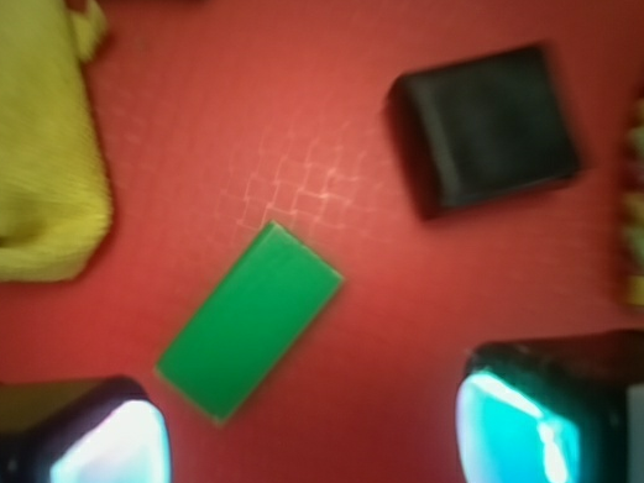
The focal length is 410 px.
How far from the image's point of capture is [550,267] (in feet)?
0.45

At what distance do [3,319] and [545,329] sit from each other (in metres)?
0.20

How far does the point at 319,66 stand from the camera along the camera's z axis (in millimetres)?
142

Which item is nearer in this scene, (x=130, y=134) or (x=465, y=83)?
(x=465, y=83)

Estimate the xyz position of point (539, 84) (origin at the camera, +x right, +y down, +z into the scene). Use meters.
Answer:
(0.063, -0.045, 0.116)

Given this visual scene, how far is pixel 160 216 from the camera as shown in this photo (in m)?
0.14

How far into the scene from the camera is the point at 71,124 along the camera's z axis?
0.13 metres

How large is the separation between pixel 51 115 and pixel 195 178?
1.98 inches

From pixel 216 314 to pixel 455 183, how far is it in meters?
0.08

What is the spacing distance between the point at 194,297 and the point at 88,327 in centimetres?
4.1

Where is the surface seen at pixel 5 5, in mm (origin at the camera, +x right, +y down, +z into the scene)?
(-109, -82, 129)

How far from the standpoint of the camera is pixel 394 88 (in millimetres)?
123

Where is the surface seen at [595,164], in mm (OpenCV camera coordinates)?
(96, -27, 139)

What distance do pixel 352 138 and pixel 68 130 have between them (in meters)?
0.09

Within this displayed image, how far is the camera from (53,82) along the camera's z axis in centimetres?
13.0

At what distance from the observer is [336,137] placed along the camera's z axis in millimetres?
141

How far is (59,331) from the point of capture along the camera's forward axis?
0.462 feet

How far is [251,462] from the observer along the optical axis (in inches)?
5.42

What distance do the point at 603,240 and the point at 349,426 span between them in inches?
4.33
